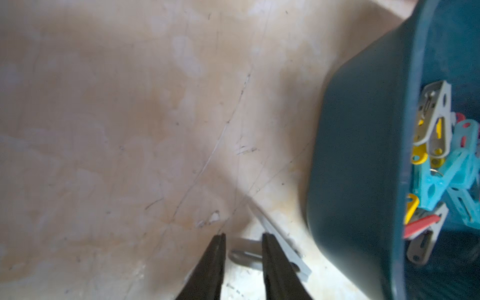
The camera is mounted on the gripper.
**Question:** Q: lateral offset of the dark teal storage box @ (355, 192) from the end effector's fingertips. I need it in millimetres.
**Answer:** 51 to the right

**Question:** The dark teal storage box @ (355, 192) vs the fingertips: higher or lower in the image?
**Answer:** higher

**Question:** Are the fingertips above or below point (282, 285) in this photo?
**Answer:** above

